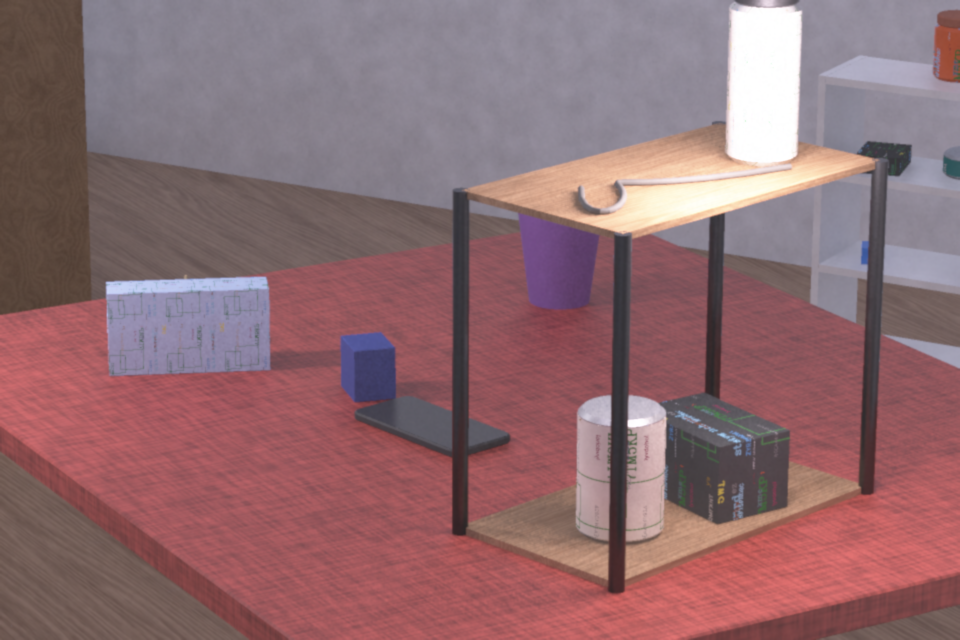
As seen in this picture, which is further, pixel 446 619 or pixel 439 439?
pixel 439 439

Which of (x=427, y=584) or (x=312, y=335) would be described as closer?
(x=427, y=584)

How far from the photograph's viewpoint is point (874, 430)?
9.455 ft

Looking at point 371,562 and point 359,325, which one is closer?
point 371,562

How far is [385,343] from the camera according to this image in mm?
3135

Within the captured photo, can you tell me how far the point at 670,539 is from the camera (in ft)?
9.11

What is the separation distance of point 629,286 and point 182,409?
2.144 ft

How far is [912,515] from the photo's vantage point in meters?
2.85

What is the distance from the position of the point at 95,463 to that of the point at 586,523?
47.9cm

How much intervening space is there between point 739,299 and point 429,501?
68.0cm

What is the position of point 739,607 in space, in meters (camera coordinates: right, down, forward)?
(0.209, 0.231, 2.652)

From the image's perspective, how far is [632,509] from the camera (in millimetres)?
2752

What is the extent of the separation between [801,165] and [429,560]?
0.46 meters

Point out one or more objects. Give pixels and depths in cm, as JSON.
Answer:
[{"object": "box", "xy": [188, 326], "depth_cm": 319.5}, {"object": "block", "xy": [368, 367], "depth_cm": 312.2}]

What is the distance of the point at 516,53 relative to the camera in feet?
22.35

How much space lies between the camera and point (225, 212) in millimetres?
6963

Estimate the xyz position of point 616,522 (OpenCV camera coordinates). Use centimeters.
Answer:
(11.0, 16.3, 266.0)

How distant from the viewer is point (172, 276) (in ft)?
21.38
